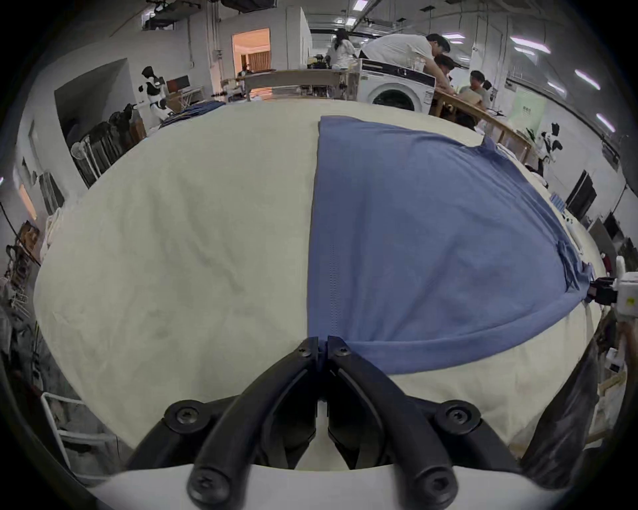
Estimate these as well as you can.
Tell me the distance from the viewpoint to pixel (216, 355). Use cm. Answer: 10.6 cm.
Estimate how far from the lens pixel (238, 125) is. Use cm. Answer: 36.2 cm.
Estimate the camera's range to pixel (264, 329). Use cm. Answer: 12.1 cm.
Can you tell how far pixel (223, 310) is from the camera? Use cm. Answer: 12.0 cm.
Check: pixel (214, 295) nearer than 6 cm to camera? True or false? Answer: False.
What's the range from the camera to pixel (452, 192)? Use cm. Answer: 21.7 cm.
